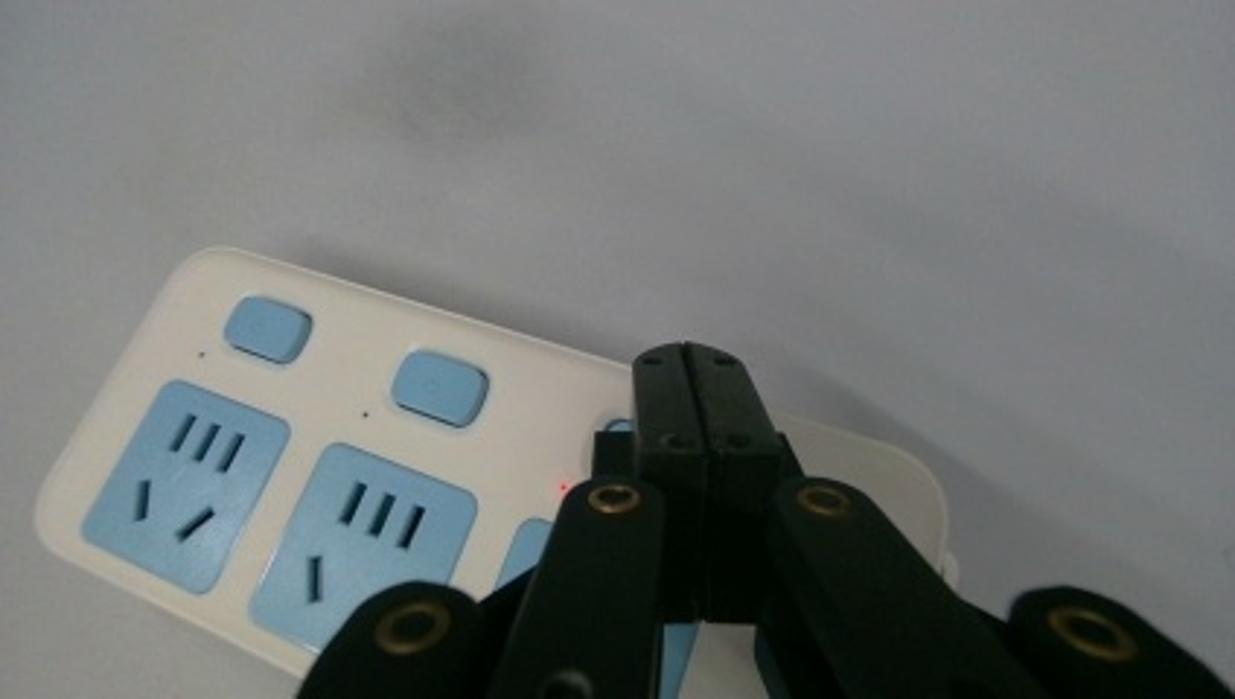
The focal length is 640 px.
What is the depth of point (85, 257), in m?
0.186
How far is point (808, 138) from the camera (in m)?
0.157
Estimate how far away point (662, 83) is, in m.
0.171
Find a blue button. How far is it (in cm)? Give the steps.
Location: (269, 327)
Endpoints: (258, 353), (278, 304)
Span in the image = √((278 − 258)² + (353 − 304)²) = 53 px
True span ≈ 1.1 cm
Distance = focal length × true span ÷ span in the image = 640 × 1.1 ÷ 53 = 13.3 cm
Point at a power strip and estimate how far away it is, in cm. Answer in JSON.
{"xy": [327, 447], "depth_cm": 12.0}
